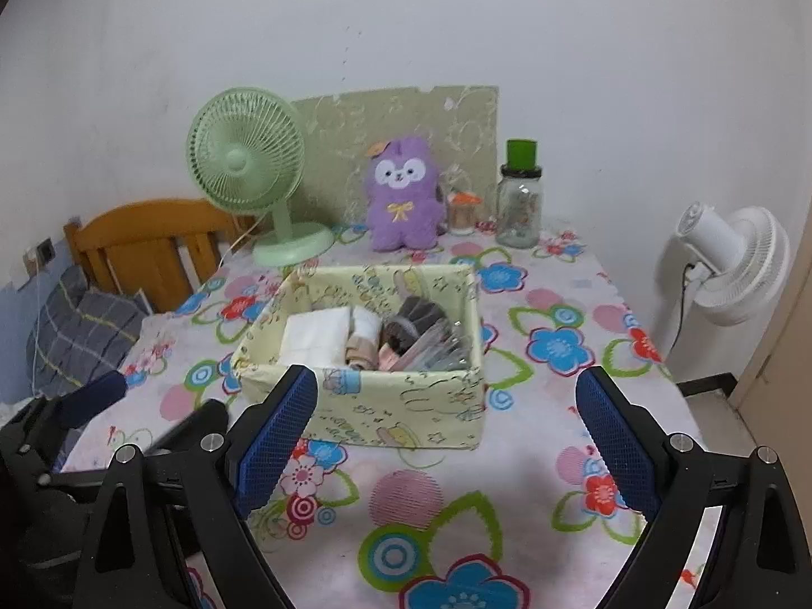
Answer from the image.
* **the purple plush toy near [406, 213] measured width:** 4.9 inches
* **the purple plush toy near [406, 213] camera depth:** 22.9 inches
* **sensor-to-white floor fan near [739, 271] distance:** 20.5 inches
